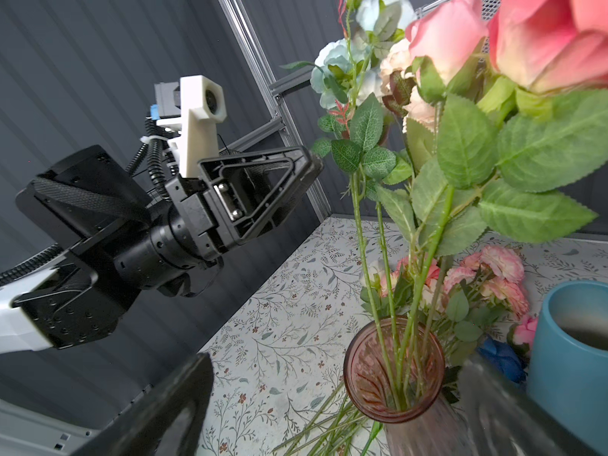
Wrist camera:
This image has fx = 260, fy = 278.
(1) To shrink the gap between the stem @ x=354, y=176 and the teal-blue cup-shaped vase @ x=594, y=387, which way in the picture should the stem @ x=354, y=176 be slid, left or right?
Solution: right
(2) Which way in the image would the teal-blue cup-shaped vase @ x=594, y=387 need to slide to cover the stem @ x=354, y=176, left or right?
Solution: left
